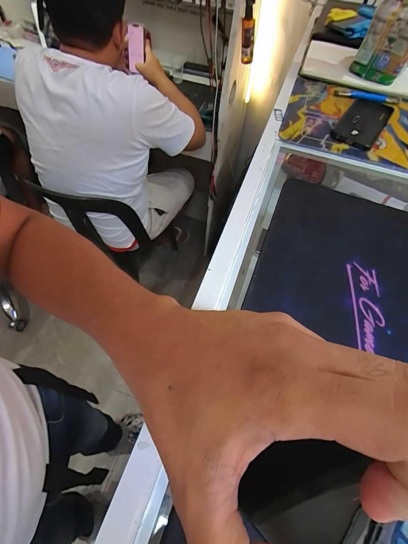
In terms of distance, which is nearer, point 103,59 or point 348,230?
point 348,230

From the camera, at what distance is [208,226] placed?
4.700 ft

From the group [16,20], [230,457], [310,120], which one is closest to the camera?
[230,457]

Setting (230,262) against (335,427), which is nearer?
(335,427)

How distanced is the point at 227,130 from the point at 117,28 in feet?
1.740

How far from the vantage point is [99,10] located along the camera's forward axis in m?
0.611

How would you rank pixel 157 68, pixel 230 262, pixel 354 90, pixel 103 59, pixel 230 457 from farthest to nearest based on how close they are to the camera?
pixel 157 68 > pixel 103 59 > pixel 354 90 > pixel 230 262 > pixel 230 457

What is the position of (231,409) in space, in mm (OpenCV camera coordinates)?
(11, 55, 107)

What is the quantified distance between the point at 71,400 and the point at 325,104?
0.773 m

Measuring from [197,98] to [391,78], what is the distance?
70.1cm

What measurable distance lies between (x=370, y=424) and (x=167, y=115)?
860 millimetres

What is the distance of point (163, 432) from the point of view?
123mm

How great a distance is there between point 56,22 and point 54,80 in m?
0.141

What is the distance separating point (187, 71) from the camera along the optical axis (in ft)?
3.695

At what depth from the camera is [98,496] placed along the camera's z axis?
1.015 m

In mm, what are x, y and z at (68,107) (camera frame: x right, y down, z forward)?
(-337, -408, 664)

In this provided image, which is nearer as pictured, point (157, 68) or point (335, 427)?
point (335, 427)

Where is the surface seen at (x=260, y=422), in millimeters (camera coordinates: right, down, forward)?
(21, 57, 102)

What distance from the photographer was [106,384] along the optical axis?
4.037 feet

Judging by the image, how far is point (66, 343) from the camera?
132.5 cm

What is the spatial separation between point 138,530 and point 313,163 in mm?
780

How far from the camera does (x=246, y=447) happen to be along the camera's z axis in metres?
0.107

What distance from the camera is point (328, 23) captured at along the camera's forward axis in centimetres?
69.5
